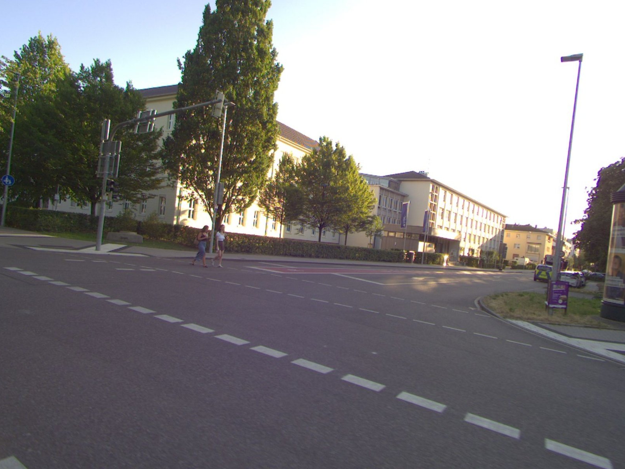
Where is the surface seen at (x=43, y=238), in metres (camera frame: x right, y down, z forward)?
(-13.28, 0.20, 19.50)

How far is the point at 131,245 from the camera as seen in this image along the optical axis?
2096cm

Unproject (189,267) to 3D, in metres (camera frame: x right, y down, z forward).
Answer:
(-4.78, 1.23, 15.15)

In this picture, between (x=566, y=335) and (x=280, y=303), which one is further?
(x=566, y=335)

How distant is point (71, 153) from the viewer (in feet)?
75.4

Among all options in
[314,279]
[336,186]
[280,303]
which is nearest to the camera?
[280,303]

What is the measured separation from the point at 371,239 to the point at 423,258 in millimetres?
15903

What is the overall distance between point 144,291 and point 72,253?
31.0ft

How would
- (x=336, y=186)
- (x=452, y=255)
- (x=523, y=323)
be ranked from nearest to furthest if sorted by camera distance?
(x=523, y=323)
(x=336, y=186)
(x=452, y=255)

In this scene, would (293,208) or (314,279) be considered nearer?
(314,279)

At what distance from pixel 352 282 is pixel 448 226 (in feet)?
208

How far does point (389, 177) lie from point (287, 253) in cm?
4971

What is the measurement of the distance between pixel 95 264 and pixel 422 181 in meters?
62.3

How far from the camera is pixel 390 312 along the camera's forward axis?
10130 mm

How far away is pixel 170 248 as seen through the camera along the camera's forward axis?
22.1 metres

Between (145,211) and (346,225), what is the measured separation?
21383mm

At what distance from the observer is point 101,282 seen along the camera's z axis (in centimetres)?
906

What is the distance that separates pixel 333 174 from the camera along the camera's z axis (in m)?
36.7

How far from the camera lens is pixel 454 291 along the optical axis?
19.0 m

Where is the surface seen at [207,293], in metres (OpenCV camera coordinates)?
(-2.54, 1.38, 9.40)

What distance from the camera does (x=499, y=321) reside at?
1142cm

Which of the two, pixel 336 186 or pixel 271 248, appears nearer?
pixel 271 248

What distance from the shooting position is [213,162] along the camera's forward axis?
26048 mm
